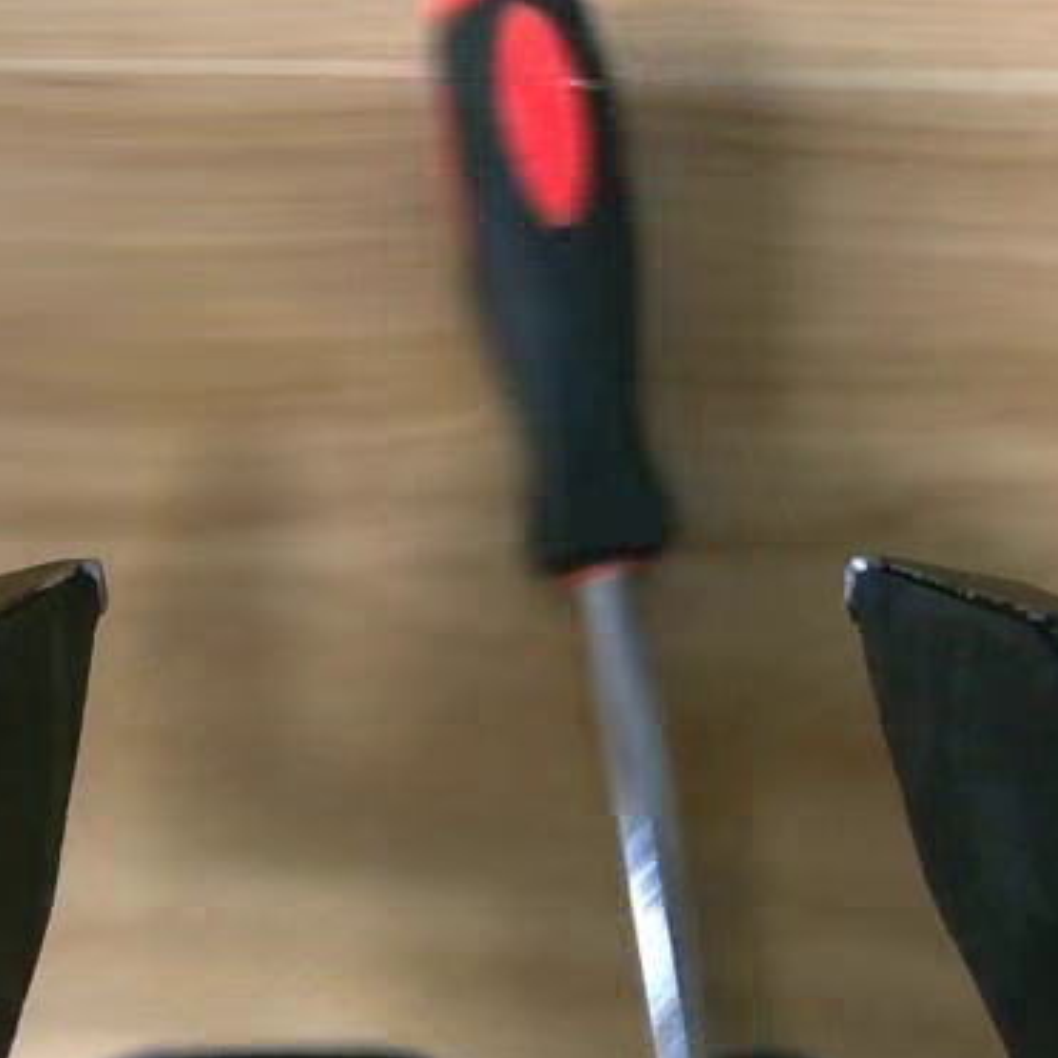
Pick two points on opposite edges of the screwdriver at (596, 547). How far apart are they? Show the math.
True size ≈ 1.7 cm
Opposite edges: (530, 557), (669, 537)
Apparent size = sqrt((669 - 530)^2 + (557 - 537)^2) = 140 px
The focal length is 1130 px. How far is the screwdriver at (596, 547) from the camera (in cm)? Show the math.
Depth = focal length * true size / apparent size = 1130 * 1.7 / 140 = 13.7 cm
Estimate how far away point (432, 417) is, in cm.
15.8
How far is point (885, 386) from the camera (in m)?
0.15
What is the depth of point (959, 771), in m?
0.09
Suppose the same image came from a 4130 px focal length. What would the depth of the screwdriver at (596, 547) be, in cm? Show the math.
Depth = focal length * true size / apparent size = 4130 * 1.7 / 140 = 50.1 cm
